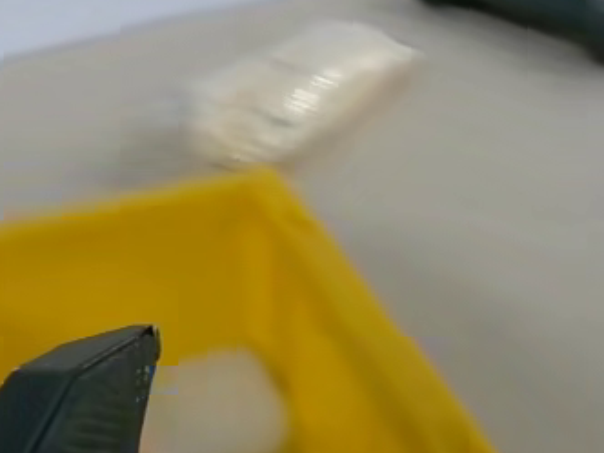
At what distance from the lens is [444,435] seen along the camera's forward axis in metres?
0.14

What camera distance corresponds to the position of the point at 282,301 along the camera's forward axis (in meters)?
0.21

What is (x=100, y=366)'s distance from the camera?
0.08 metres

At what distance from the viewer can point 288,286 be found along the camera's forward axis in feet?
0.67

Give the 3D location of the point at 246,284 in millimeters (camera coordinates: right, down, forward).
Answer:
(-17, 19, 227)

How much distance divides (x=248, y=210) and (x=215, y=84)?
0.21 m

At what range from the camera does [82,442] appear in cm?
7.1

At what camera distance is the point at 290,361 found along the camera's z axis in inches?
8.41

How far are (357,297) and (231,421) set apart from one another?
5.8 centimetres

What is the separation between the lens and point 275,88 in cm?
38.7

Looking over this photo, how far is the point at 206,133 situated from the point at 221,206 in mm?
179

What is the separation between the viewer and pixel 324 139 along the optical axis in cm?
40.8

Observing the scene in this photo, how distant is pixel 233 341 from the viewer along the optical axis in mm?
234

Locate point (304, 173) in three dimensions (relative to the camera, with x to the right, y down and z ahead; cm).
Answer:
(0.2, -2.7, 38.0)

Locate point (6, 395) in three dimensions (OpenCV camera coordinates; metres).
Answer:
(-0.030, 0.017, 0.072)
